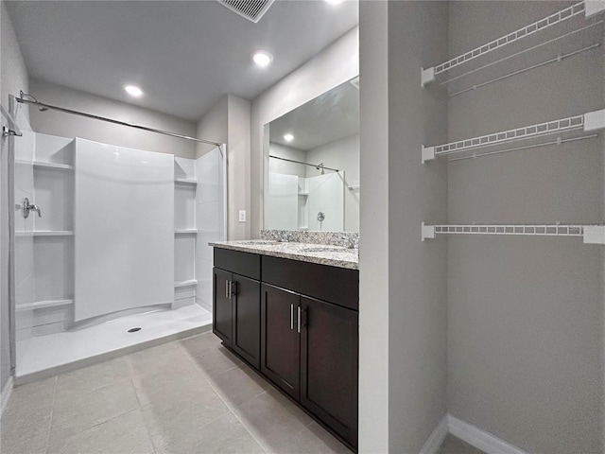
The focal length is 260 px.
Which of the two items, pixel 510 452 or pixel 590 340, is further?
pixel 510 452

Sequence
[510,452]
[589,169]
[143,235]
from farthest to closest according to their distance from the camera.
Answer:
[143,235]
[510,452]
[589,169]

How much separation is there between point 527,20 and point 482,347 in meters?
1.37

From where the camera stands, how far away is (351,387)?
1084mm

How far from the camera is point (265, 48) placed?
199 centimetres

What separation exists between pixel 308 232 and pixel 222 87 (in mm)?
1656

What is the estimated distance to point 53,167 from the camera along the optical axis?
242 cm

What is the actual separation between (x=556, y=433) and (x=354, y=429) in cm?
77

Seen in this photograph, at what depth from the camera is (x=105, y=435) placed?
1.26 meters

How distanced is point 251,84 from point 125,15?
1.03m

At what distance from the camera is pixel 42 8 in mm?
1626

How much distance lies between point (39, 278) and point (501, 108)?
143 inches

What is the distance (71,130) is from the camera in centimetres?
260

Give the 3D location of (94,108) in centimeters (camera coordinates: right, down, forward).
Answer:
(-216, -123, 269)

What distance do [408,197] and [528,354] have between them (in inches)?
31.9

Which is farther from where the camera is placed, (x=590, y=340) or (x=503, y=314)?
(x=503, y=314)

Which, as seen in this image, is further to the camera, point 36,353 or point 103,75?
point 103,75

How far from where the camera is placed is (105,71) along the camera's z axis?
228 cm

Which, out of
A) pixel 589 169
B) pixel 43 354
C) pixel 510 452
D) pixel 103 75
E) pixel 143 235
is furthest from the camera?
pixel 143 235

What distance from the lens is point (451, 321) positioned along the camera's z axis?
4.16ft

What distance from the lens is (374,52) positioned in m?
0.92

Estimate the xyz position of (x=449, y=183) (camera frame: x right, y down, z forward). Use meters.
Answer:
(0.71, -0.21, 1.25)

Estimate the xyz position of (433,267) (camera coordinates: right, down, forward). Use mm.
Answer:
(585, 179, 1158)
